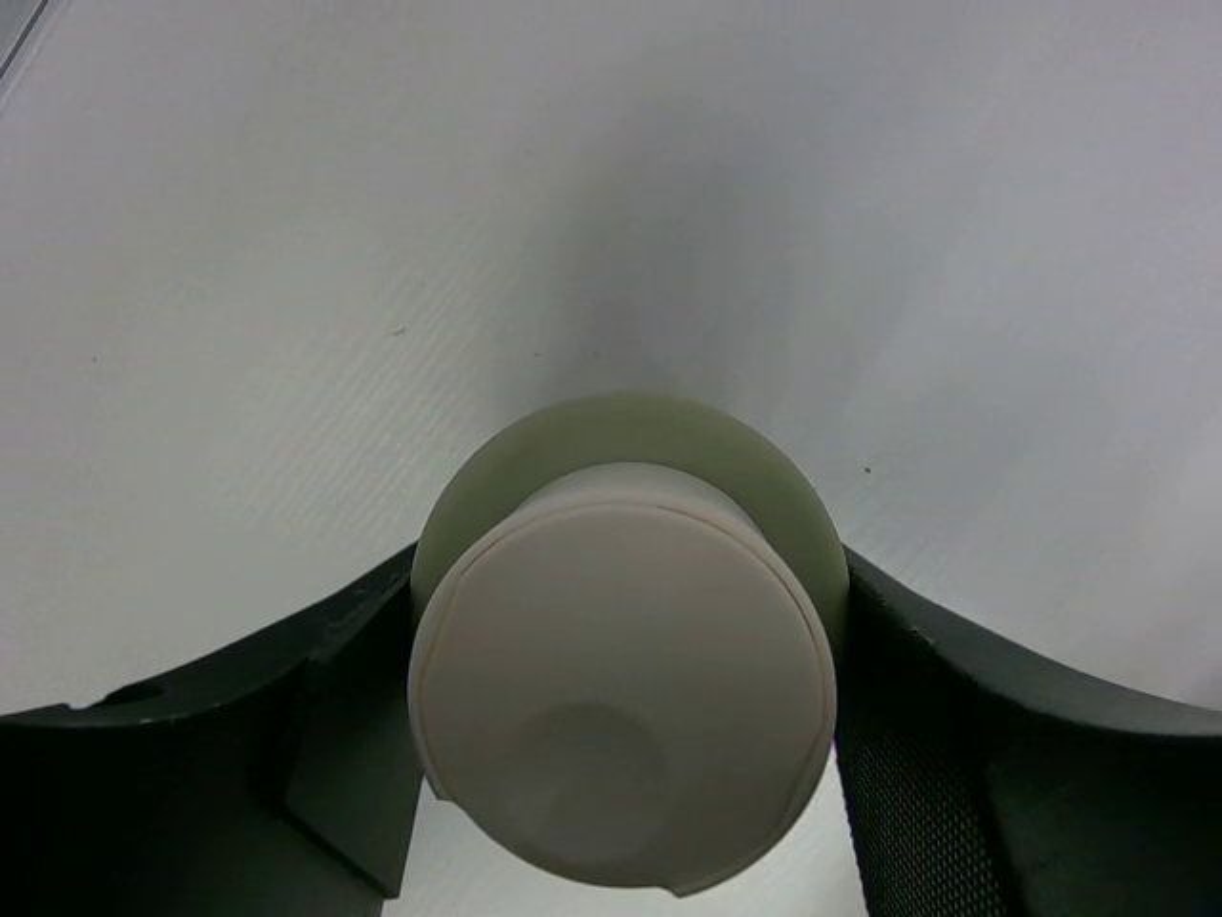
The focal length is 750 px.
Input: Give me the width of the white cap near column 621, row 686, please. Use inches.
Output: 1.8
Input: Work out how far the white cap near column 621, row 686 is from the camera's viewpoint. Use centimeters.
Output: 8.1
